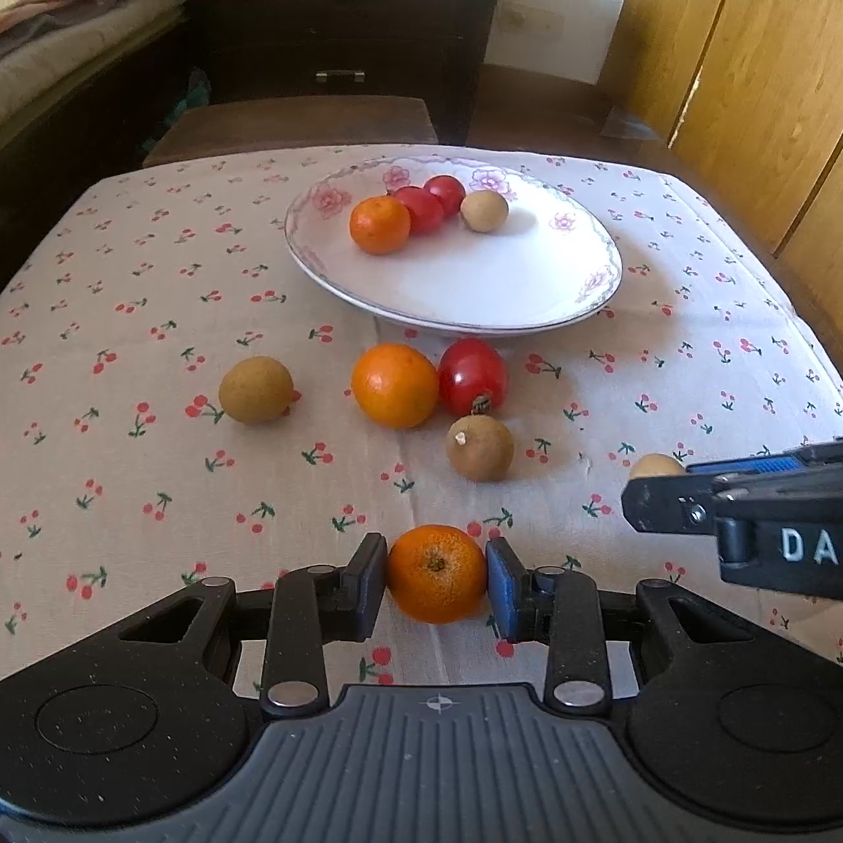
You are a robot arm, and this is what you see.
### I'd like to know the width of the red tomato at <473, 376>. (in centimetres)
I'd estimate 2.8 cm.

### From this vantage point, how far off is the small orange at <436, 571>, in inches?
About 5.5 in from the camera.

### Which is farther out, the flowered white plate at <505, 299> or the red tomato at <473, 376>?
The flowered white plate.

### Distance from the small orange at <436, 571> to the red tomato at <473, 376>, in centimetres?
Looks like 8.6 cm.

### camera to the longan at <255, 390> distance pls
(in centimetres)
It's about 18.1 cm away.

